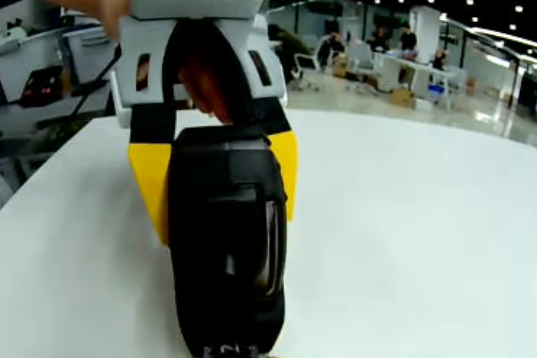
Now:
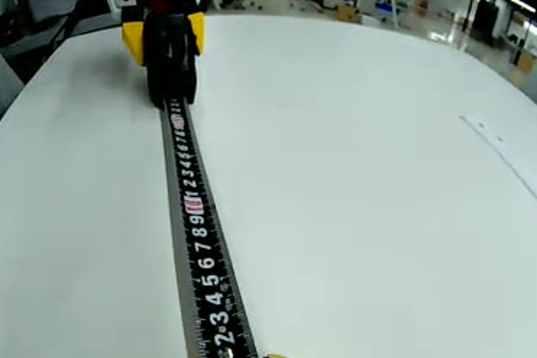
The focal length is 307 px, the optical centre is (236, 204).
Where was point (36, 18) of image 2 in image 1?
[81, 78]
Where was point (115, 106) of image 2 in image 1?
[108, 325]
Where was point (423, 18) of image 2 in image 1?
[471, 97]
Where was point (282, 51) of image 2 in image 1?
[391, 194]
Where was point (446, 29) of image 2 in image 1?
[492, 108]
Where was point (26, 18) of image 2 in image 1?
[71, 76]
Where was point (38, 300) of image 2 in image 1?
out of view
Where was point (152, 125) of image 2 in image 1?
out of view
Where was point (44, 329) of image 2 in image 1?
out of view
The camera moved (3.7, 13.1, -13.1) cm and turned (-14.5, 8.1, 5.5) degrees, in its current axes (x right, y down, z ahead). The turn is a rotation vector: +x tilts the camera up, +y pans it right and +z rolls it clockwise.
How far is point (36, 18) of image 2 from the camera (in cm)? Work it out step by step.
Match in image 1: (81, 78)
Lens distortion: too large to triangulate
Estimated depth ~ 93.2 cm
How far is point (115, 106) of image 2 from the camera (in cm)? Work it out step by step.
Match in image 1: (108, 325)
Lens distortion: too large to triangulate
Estimated depth ~ 27.5 cm
